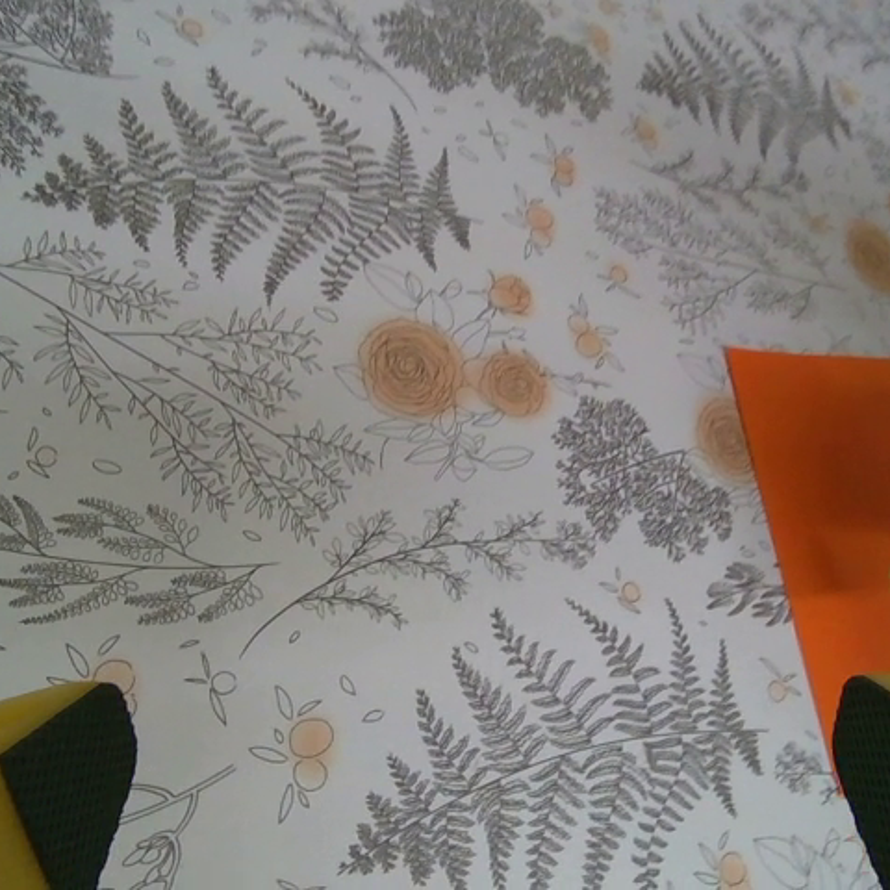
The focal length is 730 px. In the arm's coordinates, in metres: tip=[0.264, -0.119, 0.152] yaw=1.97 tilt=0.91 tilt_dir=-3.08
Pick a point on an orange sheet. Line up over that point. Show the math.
Orange sheet: pixel (876, 453)
Spot straight below the gripper: (295, 731)
Gap right in the picture ≈ 0.268 m
Gap up in the picture ≈ 0.125 m
Picture right, in the arm's axes = (cos(yaw), sin(yaw)) = (cos(1.97), sin(1.97)) = (-0.389, 0.921)
Picture up, in the arm's axes = (-sin(yaw), cos(yaw)) = (-0.921, -0.389)
Move = gap right · picture right + gap up · picture up = 0.268 · (-0.389, 0.921) + 0.125 · (-0.921, -0.389) = (-0.219, 0.198) m
Target = tip + move = (0.264, -0.119) + (-0.219, 0.198) = (0.045, 0.079) m
Length of the move = √((-0.219)² + 0.198²) = 0.295 m
Lined up before moving (within 0.02 m)? 0.295 ≥ 0.02, so no
